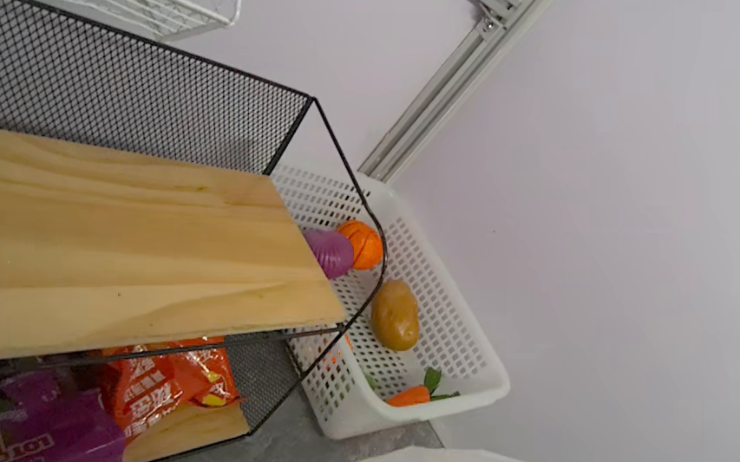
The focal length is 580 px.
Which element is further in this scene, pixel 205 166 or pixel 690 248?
pixel 690 248

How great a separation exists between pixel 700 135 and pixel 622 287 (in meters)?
0.192

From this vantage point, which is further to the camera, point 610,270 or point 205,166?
point 610,270

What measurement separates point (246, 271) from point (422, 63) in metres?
0.425

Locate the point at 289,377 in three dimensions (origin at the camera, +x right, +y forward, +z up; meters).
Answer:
(-0.079, 0.658, -0.148)

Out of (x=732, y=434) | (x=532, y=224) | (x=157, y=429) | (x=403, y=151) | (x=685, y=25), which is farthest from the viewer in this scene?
(x=403, y=151)

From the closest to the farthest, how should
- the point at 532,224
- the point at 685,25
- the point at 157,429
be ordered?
the point at 157,429, the point at 685,25, the point at 532,224

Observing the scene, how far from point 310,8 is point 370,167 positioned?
28.3 centimetres

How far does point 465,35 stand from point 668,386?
0.495 meters

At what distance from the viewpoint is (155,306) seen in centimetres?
40.1

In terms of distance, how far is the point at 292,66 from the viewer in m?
0.694

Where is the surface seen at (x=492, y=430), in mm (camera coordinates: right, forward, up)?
(169, 774, -257)

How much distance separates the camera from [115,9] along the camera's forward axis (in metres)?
0.396

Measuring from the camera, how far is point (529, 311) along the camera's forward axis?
748 millimetres

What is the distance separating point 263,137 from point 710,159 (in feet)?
1.578

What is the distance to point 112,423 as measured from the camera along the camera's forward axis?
16.79 inches

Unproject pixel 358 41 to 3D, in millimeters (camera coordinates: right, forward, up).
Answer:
(-5, 708, 201)

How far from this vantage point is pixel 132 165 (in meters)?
0.476

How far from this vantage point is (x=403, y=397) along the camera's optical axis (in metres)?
0.693

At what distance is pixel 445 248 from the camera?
2.743ft

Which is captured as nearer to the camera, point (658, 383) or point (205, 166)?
point (205, 166)

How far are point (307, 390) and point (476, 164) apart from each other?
364mm

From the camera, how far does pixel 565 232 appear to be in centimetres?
72.3
